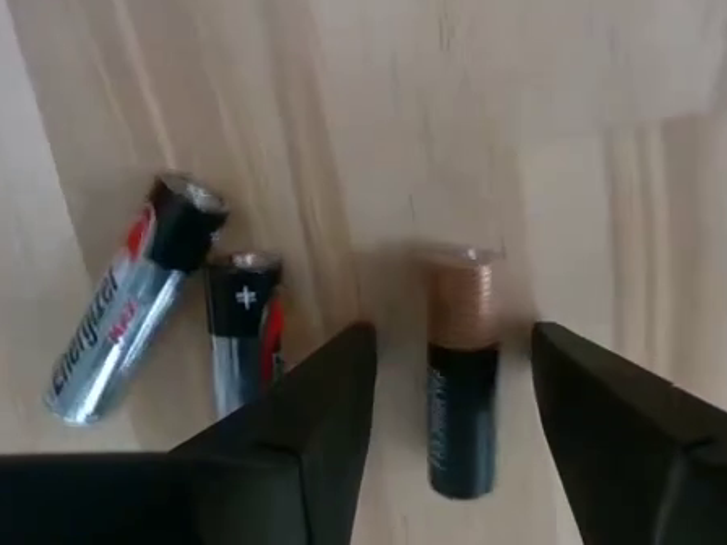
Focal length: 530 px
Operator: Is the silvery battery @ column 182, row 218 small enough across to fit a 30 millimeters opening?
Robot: Yep
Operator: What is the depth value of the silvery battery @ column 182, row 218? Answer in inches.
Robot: 3.6 inches
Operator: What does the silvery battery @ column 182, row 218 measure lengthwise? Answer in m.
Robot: 0.052 meters
